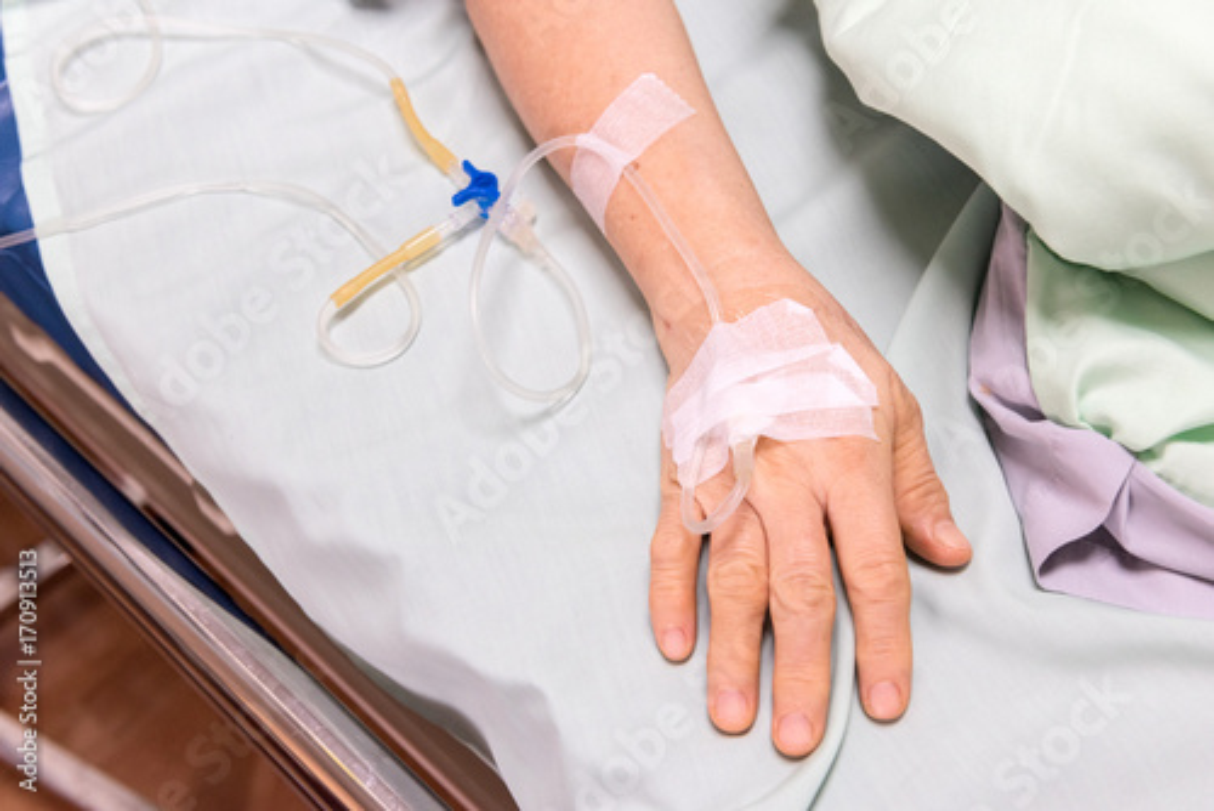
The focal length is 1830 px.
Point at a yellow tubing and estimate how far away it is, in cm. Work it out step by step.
Pixel: (387, 265)
Endpoints: (333, 302), (438, 231)
Size in pixels = sqrt((438 - 333)^2 + (302 - 231)^2) = 127 px
Real size ≈ 5.4 cm
Distance = focal length * real size / size in pixels = 1830 * 5.4 / 127 = 77.8 cm
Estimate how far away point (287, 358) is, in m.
0.767
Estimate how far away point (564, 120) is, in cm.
78.2
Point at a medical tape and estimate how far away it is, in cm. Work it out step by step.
Pixel: (763, 392)
Endpoints: (664, 428), (851, 358)
Size in pixels = sqrt((851 - 664)^2 + (428 - 358)^2) = 200 px
Real size ≈ 7.7 cm
Distance = focal length * real size / size in pixels = 1830 * 7.7 / 200 = 70.5 cm
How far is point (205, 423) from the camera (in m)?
0.762
